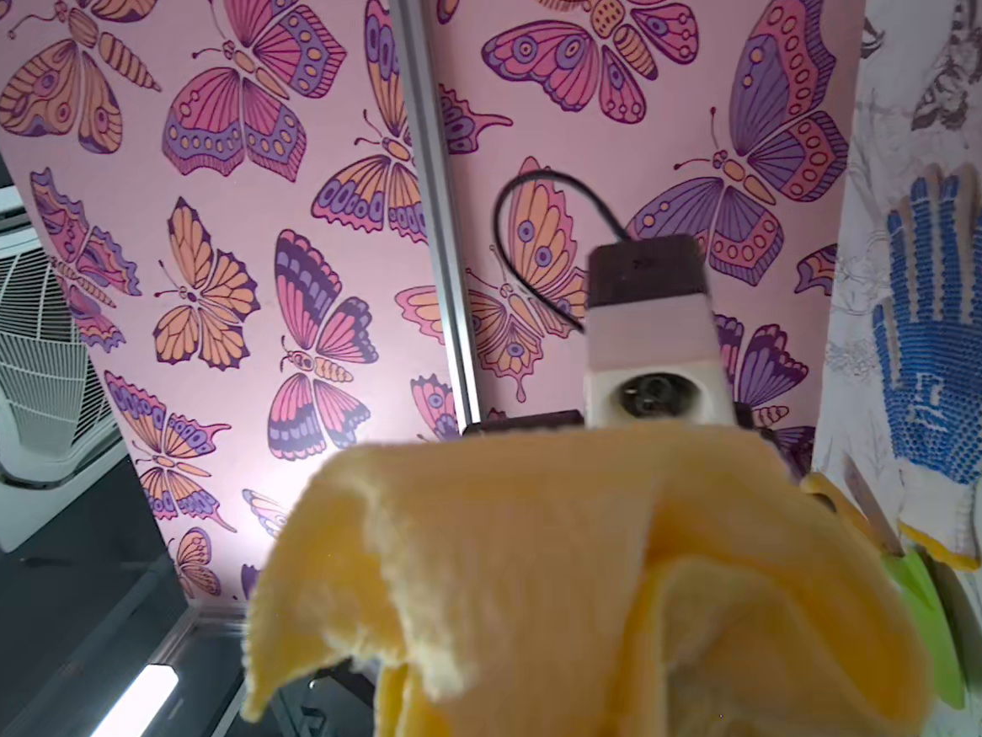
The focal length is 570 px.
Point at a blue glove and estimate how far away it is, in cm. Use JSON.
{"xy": [939, 320], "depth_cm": 34.1}
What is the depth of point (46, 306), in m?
1.902
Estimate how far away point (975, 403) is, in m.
0.308
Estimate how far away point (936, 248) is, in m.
0.346
